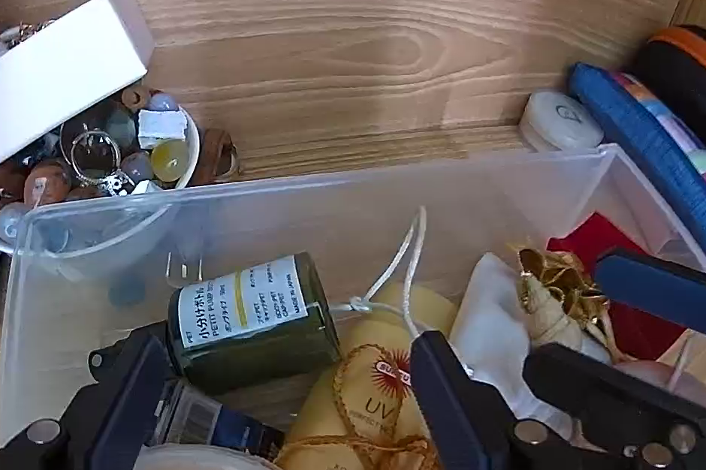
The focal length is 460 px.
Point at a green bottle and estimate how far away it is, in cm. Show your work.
Pixel: (252, 319)
Edges: (232, 273), (264, 382)
Apparent size = √((264 - 232)² + (382 - 273)²) = 114 px
Physical size ≈ 3.8 cm
Depth = focal length · physical size / apparent size = 460 · 3.8 / 114 = 15.3 cm
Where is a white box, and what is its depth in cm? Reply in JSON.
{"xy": [49, 89], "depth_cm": 14.0}
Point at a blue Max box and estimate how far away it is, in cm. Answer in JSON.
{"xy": [213, 417], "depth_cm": 13.8}
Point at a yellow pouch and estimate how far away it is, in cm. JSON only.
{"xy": [372, 413], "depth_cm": 14.2}
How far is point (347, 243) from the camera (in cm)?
17.2
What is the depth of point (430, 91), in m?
0.28
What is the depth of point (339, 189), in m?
0.15
